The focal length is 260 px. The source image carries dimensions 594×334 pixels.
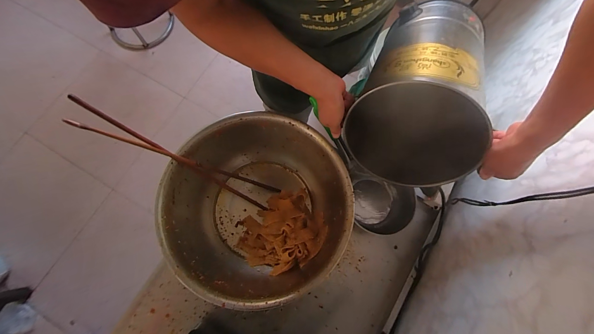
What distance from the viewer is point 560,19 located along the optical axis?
65.5 cm

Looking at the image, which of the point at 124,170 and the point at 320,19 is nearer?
the point at 320,19

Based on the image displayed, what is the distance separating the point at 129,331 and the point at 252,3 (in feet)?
2.460

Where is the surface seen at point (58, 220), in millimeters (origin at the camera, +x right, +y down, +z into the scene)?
(-975, 216, 1049)

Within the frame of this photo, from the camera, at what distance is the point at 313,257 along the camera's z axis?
59.5 cm

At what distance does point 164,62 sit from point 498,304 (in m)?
1.666

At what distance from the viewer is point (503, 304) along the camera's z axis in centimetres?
38.5

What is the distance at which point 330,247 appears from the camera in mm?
548

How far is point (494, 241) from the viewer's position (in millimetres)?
470

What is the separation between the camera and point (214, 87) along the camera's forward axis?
4.698ft

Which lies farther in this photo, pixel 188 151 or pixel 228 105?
pixel 228 105

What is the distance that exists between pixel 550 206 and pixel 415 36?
43.0 cm

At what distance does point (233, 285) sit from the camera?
554 millimetres

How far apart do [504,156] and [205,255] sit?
606 millimetres

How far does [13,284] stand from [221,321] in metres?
1.353

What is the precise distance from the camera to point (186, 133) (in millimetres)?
1359

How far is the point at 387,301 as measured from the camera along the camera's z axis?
64.8cm

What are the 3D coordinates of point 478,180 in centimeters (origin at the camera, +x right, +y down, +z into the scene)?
(42.5, 3.1, 60.3)

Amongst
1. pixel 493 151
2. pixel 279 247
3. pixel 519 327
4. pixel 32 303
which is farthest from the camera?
pixel 32 303

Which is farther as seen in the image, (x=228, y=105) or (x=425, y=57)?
(x=228, y=105)

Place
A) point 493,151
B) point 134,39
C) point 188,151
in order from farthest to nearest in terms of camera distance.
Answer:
point 134,39
point 188,151
point 493,151

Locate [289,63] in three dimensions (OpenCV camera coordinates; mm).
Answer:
(-12, -171, 424)

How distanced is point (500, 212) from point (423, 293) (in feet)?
0.816
